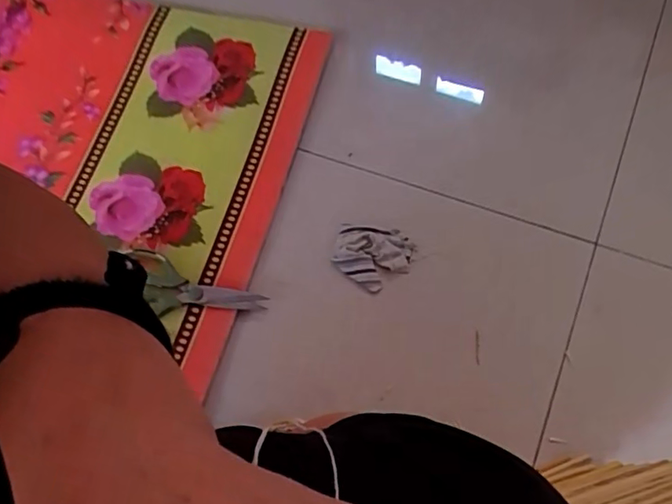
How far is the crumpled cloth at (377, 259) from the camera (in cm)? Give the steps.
Opposite edges: (330, 260), (412, 260)
Actual size ~ 11.1 cm
Size in pixels = 412 - 330 = 82 px
Focal length ~ 560 px
Distance = focal length * actual size / size in pixels = 560 * 11.1 / 82 = 75.8 cm
